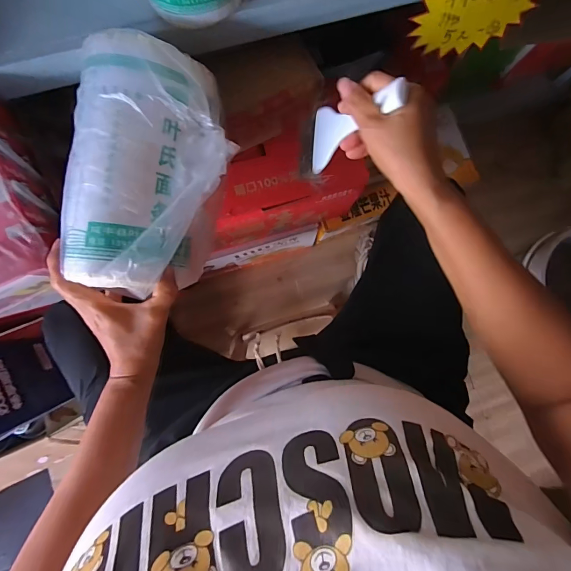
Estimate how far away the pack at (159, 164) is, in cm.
37.8
